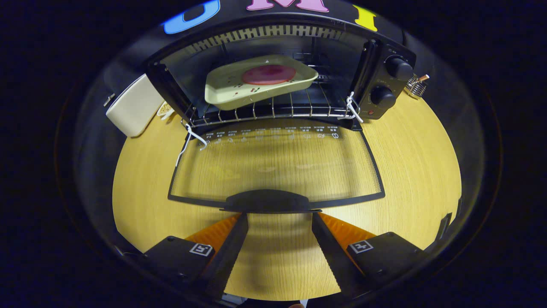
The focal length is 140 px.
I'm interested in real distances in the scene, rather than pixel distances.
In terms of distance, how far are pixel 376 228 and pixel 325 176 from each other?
0.420 ft

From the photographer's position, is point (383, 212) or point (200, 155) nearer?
point (383, 212)

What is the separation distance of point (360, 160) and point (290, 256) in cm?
19.1

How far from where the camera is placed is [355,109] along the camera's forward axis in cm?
17.4

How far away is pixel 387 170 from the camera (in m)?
0.180

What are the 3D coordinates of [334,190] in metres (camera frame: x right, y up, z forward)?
(0.078, -0.049, 0.177)

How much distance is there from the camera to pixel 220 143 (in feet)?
0.712

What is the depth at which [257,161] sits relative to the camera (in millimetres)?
203

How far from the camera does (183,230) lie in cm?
15.9

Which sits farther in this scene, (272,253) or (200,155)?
(200,155)

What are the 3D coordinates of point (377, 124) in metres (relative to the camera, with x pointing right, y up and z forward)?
(0.198, 0.080, 0.220)

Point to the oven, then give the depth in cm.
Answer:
(376, 81), 11.9 cm

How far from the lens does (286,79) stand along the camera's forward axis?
163mm

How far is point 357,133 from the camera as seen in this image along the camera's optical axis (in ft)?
0.703

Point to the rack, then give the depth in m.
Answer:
(273, 109), 0.170 m

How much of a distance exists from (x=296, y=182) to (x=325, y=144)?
3.22 inches

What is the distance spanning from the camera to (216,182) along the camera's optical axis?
7.49 inches

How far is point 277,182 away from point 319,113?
0.393 feet
